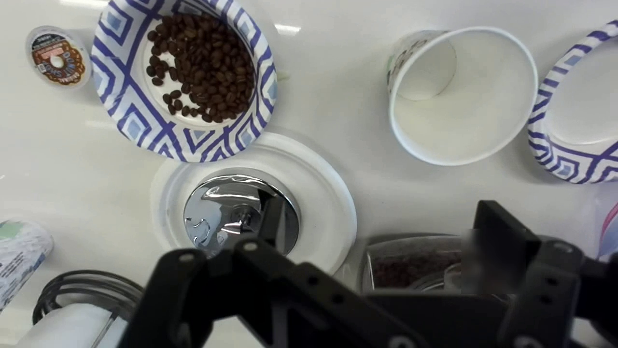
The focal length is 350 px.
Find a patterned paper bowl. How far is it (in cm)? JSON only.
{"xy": [191, 140], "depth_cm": 33.0}
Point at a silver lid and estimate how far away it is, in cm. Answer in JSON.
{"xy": [226, 202], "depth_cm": 38.1}
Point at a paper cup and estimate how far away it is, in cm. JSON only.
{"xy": [462, 80], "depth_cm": 30.4}
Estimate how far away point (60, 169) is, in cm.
37.9
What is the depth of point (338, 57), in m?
0.32
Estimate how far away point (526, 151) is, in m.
0.35
